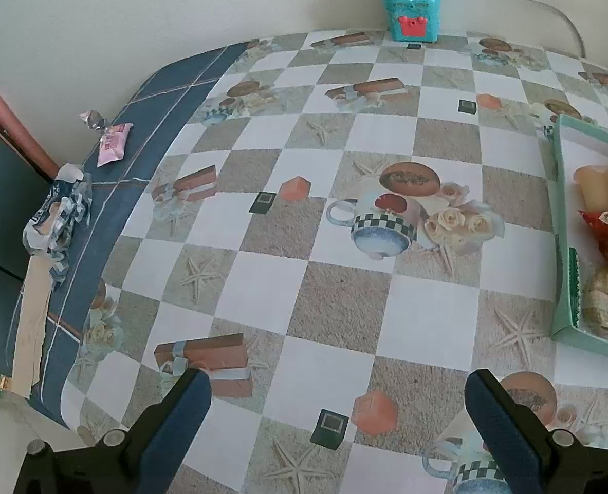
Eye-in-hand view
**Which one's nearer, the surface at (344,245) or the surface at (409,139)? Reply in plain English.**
The surface at (344,245) is nearer.

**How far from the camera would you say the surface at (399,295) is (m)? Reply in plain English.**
About 0.215 meters.

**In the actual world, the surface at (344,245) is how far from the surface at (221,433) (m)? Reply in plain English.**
It's about 0.173 meters.

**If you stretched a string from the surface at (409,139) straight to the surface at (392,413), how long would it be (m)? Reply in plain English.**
0.245 meters or so.

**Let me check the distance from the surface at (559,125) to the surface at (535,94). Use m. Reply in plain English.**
My estimate is 0.108 meters.

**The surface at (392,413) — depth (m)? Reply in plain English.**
The camera is 0.176 meters from the surface at (392,413).

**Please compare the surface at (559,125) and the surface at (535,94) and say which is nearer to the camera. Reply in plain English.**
The surface at (559,125), I think.

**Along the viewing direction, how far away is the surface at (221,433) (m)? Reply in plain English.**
Depth: 0.197 meters.

